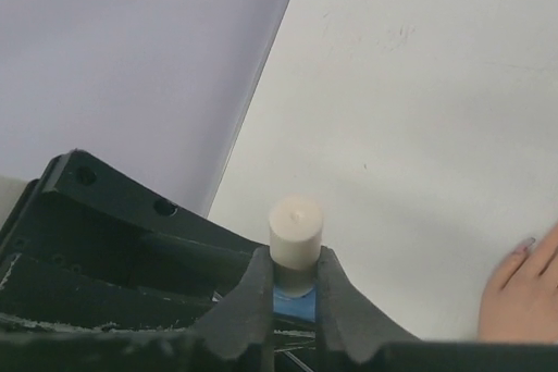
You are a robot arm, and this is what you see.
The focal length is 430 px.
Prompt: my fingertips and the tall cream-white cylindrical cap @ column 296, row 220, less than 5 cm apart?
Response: yes

